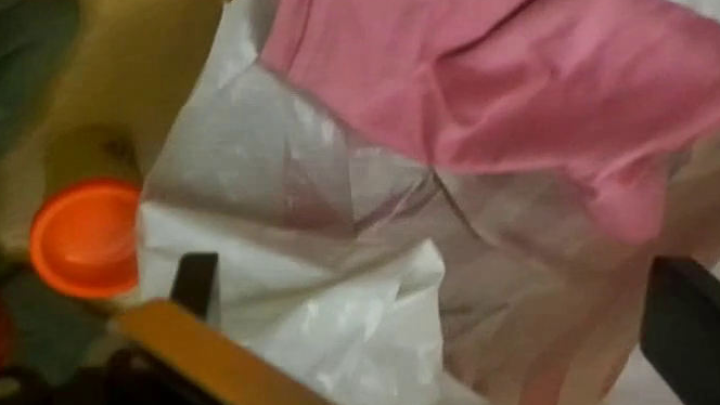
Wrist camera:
Q: Compare the depth of the spot at pixel [698, 192] and the spot at pixel [58, 50]. Which is farther?
A: spot at pixel [698, 192]
Q: Please compute the straight-line distance between the spot at pixel [698, 192] and the spot at pixel [657, 85]. In cm, please. Digits only.
A: 6.2
Q: So how far away from us is the spot at pixel [678, 378] in this picture? In cm, please. Digits only.
A: 15.6
Q: Camera distance of the spot at pixel [712, 389]? In cm, please. Digits only.
A: 14.6
Q: In this picture, how far from the camera is the spot at pixel [695, 184]? In cm, please. Digits only.
A: 34.5
Q: Distance of the spot at pixel [421, 76] from the lens? In cm, please. Digits only.
A: 30.2
Q: What's the depth of the spot at pixel [657, 85] in this frame? In cm, please. Digits only.
A: 30.4
